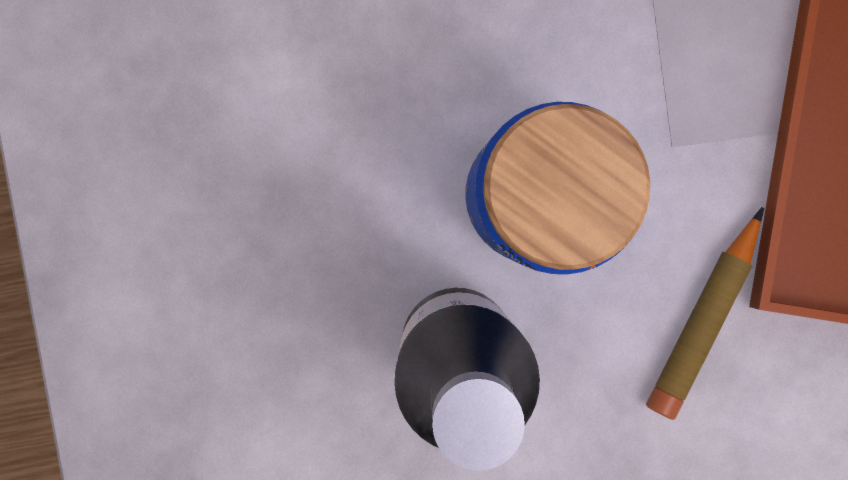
what is distance of the marker at column 705, row 322 to the camera
=> 22.2 inches.
what is distance of the bottle at column 466, row 378 to the camera
=> 14.0 inches.
what is distance of the jar at column 559, row 188 to the camera
=> 17.3 inches.
what is distance of the spot at column 321, row 441 to the camera
=> 23.0 inches.
what is distance of the spot at column 531, row 387 to the camera
=> 17.0 inches.
what is distance of the spot at column 418, row 396 to the camera
=> 16.4 inches.
